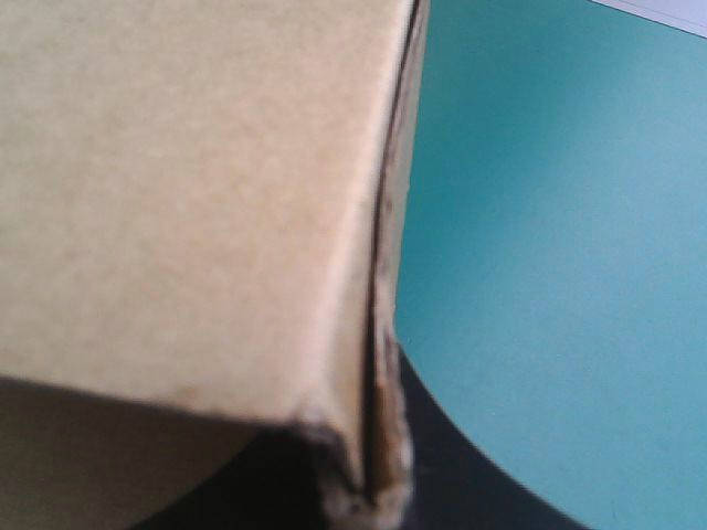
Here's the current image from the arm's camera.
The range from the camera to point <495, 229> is 11.6 in.
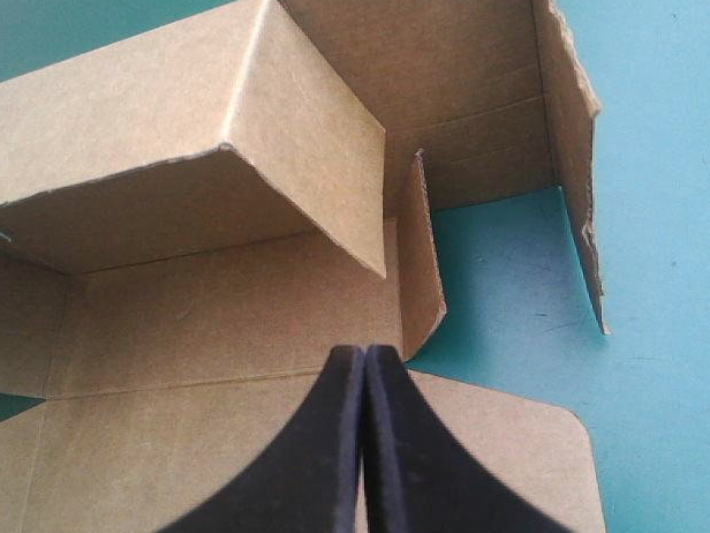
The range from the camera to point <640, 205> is 12.9 in.
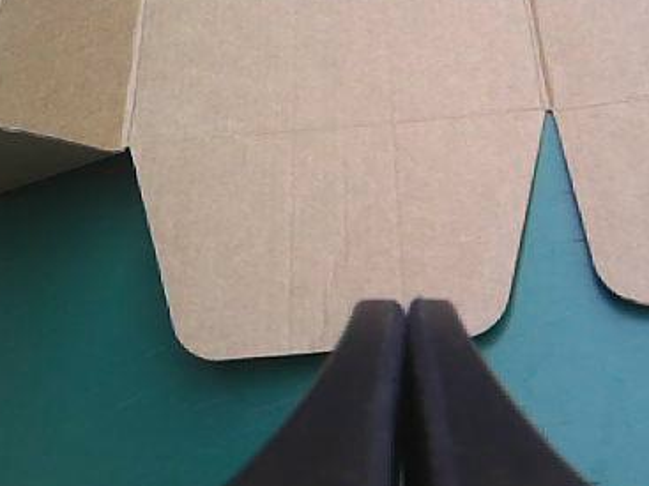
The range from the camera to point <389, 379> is 3.8 in.
